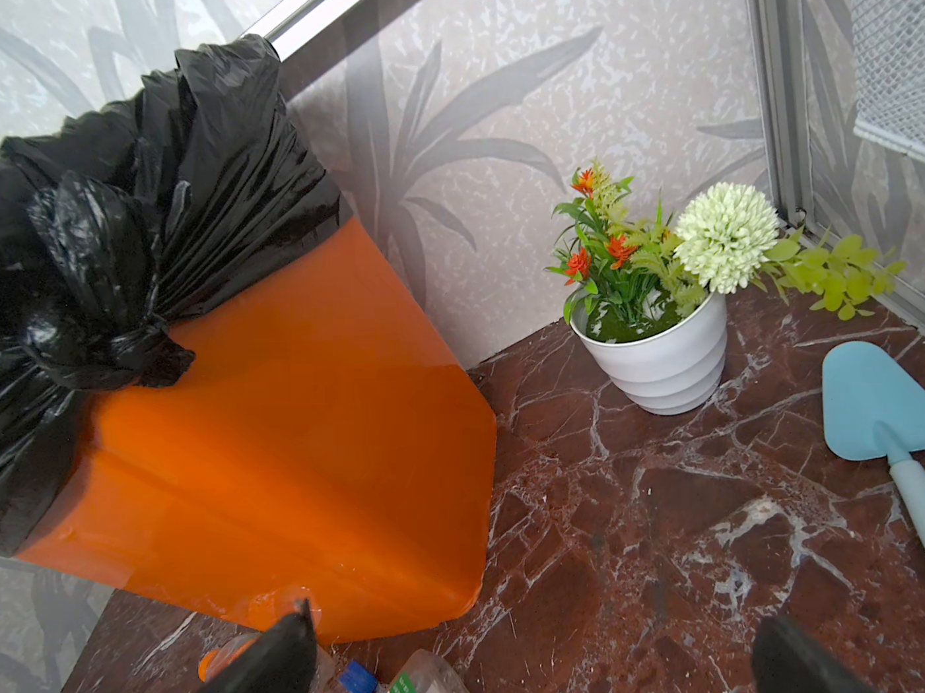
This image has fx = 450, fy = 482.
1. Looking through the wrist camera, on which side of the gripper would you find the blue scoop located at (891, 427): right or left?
right
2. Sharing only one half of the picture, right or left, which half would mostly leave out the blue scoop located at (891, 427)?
left
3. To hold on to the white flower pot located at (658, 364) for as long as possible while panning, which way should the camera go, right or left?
right
